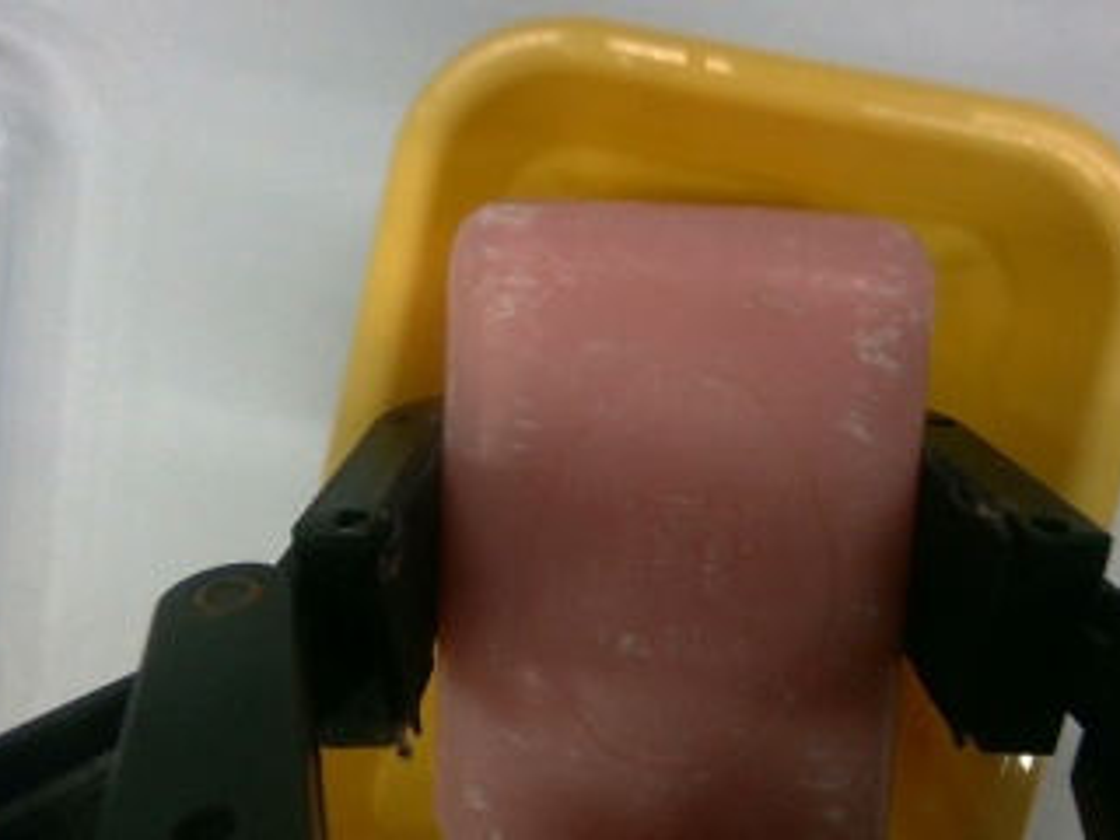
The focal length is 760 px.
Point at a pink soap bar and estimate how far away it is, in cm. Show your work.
Position in the image: (684, 365)
Opposite edges: (447, 519), (908, 529)
Size in pixels = √((908 − 447)² + (529 − 519)²) = 461 px
True size ≈ 4.4 cm
Distance = focal length × true size / size in pixels = 760 × 4.4 / 461 = 7.3 cm
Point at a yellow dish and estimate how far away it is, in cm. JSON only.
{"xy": [582, 110], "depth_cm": 9.6}
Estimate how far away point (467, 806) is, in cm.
7.6
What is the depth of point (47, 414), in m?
0.136
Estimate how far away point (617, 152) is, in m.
0.103
